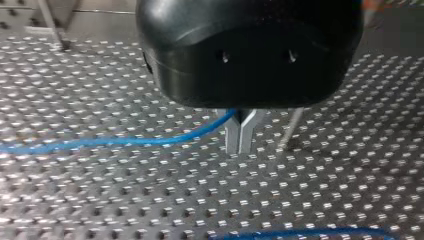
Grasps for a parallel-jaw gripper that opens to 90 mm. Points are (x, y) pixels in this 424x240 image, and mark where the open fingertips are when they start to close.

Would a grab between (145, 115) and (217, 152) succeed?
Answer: Yes

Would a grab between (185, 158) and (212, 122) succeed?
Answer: Yes

